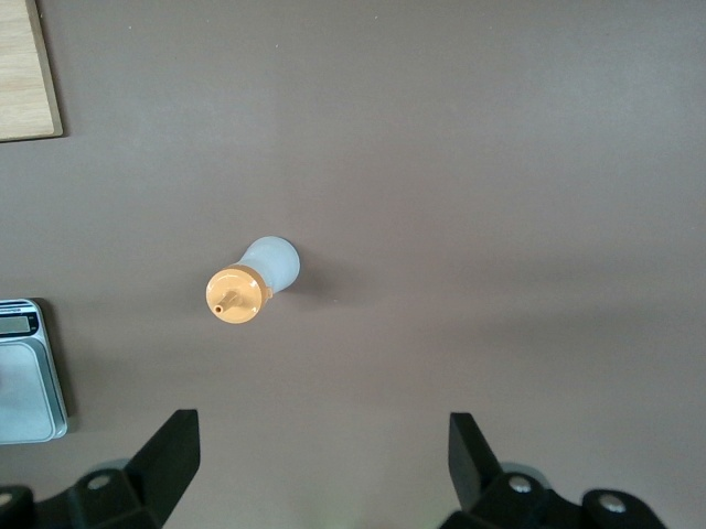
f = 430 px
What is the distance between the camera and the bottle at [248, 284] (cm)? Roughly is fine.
Somewhere near 39 cm.

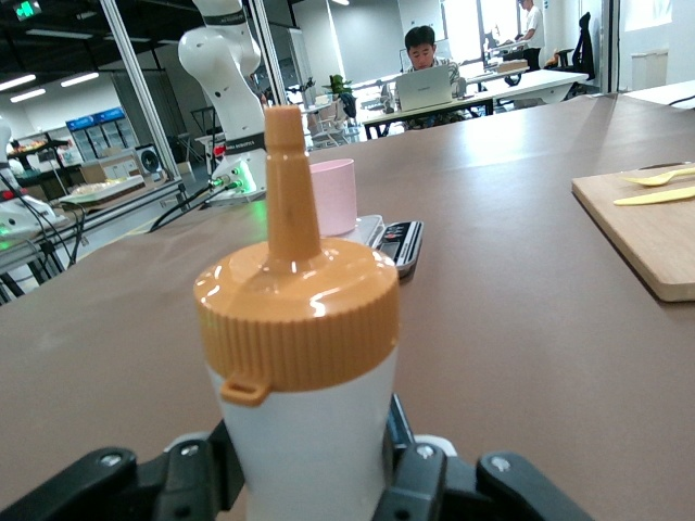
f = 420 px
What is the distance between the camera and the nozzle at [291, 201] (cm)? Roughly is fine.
Somewhere near 10 cm.

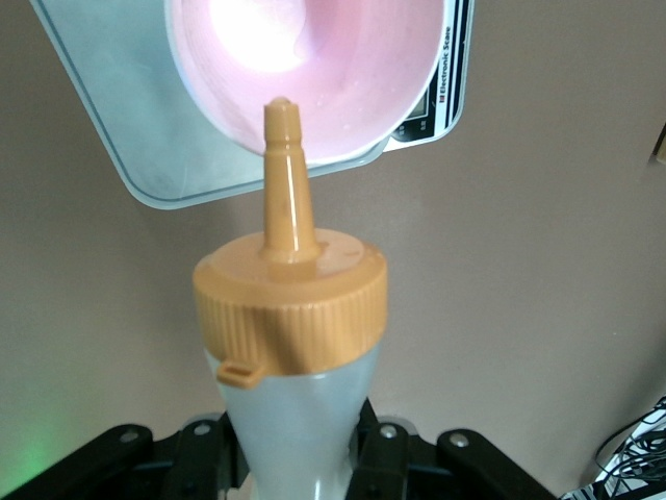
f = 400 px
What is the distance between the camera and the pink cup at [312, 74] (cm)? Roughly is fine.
Somewhere near 18 cm.

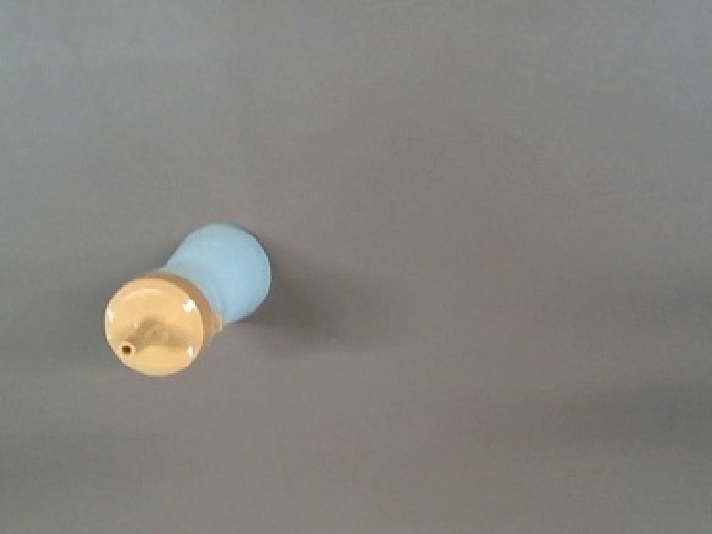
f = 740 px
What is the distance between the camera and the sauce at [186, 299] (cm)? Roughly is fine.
Somewhere near 38 cm.

